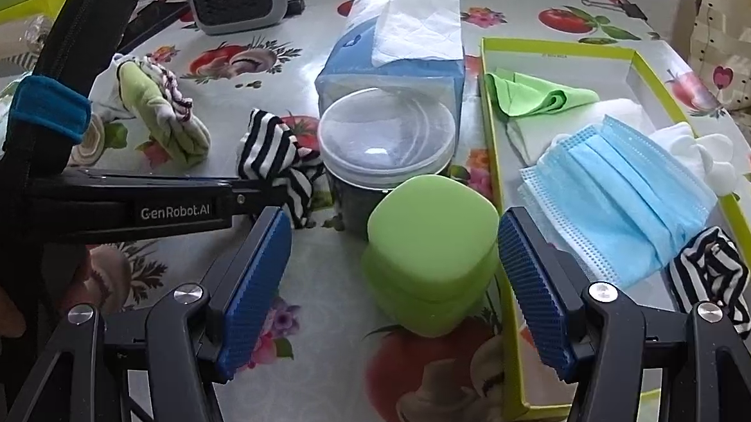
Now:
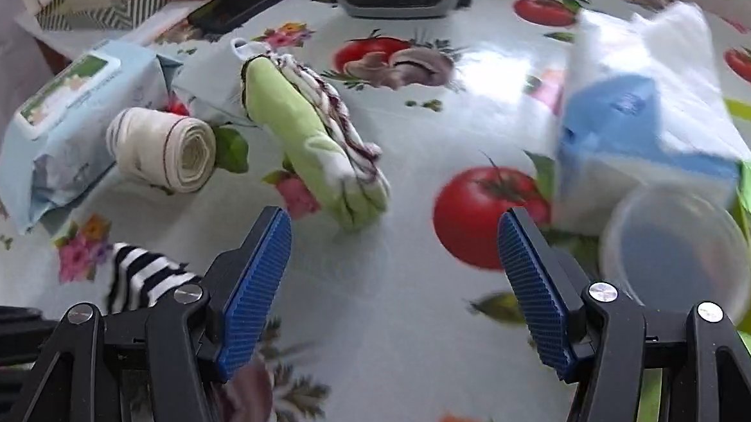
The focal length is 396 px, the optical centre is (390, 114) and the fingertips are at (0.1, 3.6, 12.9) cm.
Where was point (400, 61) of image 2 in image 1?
[237, 60]
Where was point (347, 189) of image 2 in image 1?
[174, 129]
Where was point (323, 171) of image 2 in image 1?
[156, 118]
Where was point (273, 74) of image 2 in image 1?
[134, 69]
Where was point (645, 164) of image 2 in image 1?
[360, 77]
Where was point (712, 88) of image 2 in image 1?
[453, 23]
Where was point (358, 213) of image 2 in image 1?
[189, 153]
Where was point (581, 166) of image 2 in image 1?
[322, 90]
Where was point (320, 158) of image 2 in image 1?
[155, 110]
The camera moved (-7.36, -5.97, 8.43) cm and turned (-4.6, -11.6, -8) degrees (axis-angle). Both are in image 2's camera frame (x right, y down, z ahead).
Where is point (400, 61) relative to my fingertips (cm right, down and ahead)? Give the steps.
Match in image 1: (237, 60)
Lens distortion: too large to triangulate
Depth: about 31.0 cm
Right of the camera = (x - centre x) * depth / focal length = (400 - 390) * 31.0 / 396 = 0.8 cm
Down from the camera = (y - centre y) * depth / focal length = (61 - 114) * 31.0 / 396 = -4.1 cm
From the fingertips = (right, down, depth) - fingertips = (0.8, -4.1, 31.0) - (0.1, 3.6, 12.9) = (0.7, -7.7, 18.1) cm
Between the fingers? no
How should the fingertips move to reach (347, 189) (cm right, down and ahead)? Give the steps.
Match in image 1: (174, 129)
Lens distortion: significant, but it mostly cancels in the depth
Without the rotation = (174, 129) rotated by (4.6, 11.6, 8) degrees = (270, 75)
Parallax in y = 75 - 189 = -114 px
Pixels from centre = 75 - 114 = -39 px
Depth = (focal length * move down - pixels from centre * move ahead) / parallax = (396 * (-5.97) - (-39) * 8.43) / (-114) = (-2364.12 - (-328.77)) / (-114) = -2035.35 / (-114) = 17.9 cm
Right of the camera = (x - centre x) * depth / focal length = (347 - 390) * 17.9 / 396 = -1.9 cm
Down from the camera = (y - centre y) * depth / focal length = (189 - 114) * 17.9 / 396 = 3.4 cm
From the fingertips = (right, down, depth) - fingertips = (-1.9, 3.4, 17.9) - (0.1, 3.6, 12.9) = (-2.0, -0.2, 5.0) cm
Between the fingers? no
